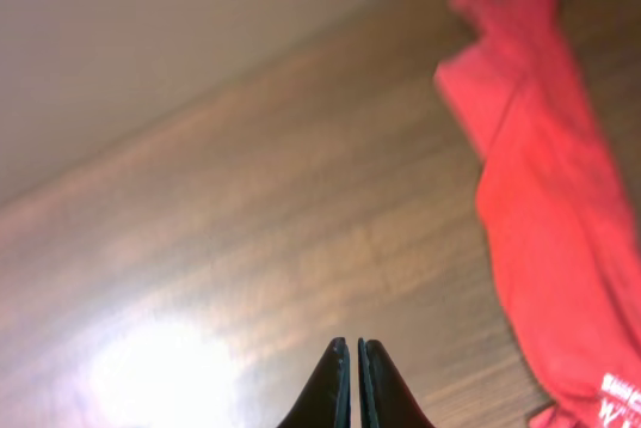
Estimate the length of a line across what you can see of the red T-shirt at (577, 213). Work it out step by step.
Actual size: about 16.3 cm
Endpoints: (488, 238), (626, 200)
Apparent size = sqrt((626 - 488)^2 + (238 - 200)^2) = 143 px
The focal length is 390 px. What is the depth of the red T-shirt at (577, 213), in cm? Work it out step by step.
Distance from the camera = focal length * actual size / apparent size = 390 * 16.3 / 143 = 44.5 cm
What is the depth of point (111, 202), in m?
0.57
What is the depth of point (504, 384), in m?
0.43
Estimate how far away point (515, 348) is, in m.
0.44
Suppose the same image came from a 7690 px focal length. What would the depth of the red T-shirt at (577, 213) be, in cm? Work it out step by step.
Distance from the camera = focal length * actual size / apparent size = 7690 * 16.3 / 143 = 876.6 cm
